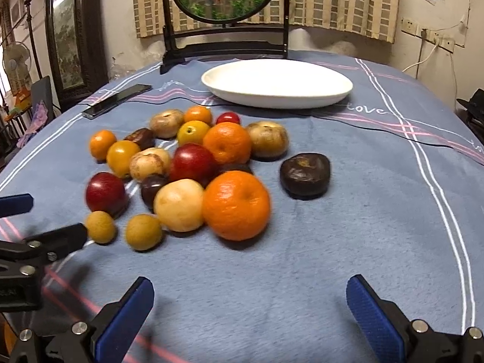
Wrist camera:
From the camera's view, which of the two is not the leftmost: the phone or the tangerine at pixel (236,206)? the tangerine
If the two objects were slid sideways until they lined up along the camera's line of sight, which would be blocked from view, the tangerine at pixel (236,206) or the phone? the phone
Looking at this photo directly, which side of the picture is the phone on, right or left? left
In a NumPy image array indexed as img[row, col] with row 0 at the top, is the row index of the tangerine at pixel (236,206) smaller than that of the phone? no
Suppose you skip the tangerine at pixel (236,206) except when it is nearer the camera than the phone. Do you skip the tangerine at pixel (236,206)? no
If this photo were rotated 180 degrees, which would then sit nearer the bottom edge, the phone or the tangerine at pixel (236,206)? the phone
